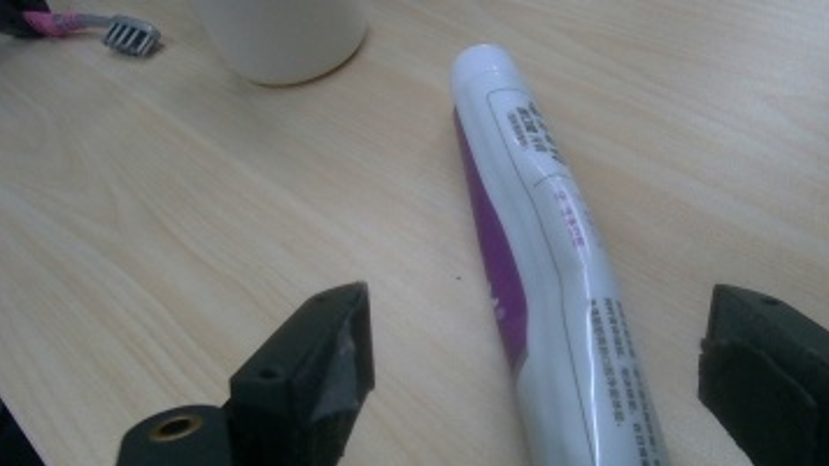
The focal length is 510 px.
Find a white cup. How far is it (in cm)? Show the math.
Position in the image: (282, 40)
Edges: (215, 41), (359, 41)
Span in the image = 359 − 215 = 144 px
Real span ≈ 6.2 cm
Distance from the camera = focal length × real span / span in the image = 510 × 6.2 / 144 = 22.0 cm
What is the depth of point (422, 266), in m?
0.172
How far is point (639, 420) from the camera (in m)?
0.109
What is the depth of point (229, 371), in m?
0.159
